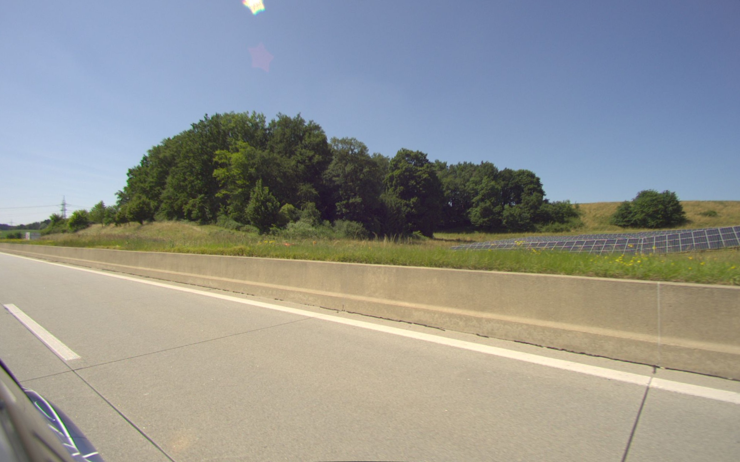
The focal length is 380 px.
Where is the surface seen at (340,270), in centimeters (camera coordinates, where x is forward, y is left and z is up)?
(776, 48, -79)

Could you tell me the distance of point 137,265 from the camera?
49.6ft

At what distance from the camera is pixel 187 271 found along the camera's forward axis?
12.1 m

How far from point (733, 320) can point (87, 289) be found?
1364 centimetres

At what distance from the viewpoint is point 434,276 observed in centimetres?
632

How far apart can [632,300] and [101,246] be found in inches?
887

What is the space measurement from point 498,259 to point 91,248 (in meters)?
21.8

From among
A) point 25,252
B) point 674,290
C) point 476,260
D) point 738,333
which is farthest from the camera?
point 25,252

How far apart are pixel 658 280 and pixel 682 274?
385mm

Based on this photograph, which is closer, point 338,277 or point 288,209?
point 338,277

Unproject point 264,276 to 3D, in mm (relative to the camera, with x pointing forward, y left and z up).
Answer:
(9422, 2434, -1108)

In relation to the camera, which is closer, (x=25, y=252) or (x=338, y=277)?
(x=338, y=277)

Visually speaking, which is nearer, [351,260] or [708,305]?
[708,305]

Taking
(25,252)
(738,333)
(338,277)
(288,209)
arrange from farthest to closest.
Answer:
(288,209), (25,252), (338,277), (738,333)

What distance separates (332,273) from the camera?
7871 millimetres

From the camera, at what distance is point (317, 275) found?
817cm

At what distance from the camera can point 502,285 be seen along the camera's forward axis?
557cm

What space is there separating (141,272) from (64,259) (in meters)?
12.7

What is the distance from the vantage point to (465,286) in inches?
232

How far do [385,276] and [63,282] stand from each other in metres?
12.1

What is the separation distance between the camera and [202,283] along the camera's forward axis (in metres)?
11.3

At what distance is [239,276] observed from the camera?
1024 cm

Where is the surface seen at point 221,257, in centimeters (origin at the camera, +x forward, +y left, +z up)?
(1085, 402, -76)
